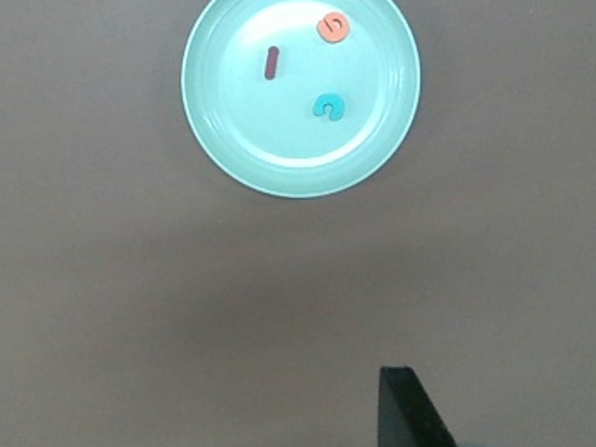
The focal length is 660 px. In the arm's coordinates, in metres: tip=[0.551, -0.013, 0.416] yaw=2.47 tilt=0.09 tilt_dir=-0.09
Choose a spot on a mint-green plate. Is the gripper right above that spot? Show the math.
Mint-green plate: at (277, 133)
Going straight down, the gripper lands at: (250, 138)
Error right in the picture ≈ 0.023 m
Error up in the picture ≈ 0.004 m
Picture right, in the arm's axes = (cos(yaw), sin(yaw)) = (cos(2.47), sin(2.47)) = (-0.783, 0.622)
Picture up, in the arm's axes = (-sin(yaw), cos(yaw)) = (-0.622, -0.783)
Move = error right × picture right + error up × picture up = 0.023 × (-0.783, 0.622) + 0.004 × (-0.622, -0.783) = (-0.020, 0.011) m
Goal = tip + move = (0.551, -0.013) + (-0.020, 0.011) = (0.531, -0.002) m
Distance to move = √((-0.020)² + 0.011²) = 0.023 m
Lined up (within 0.02 m)? 0.023 ≥ 0.02, so no
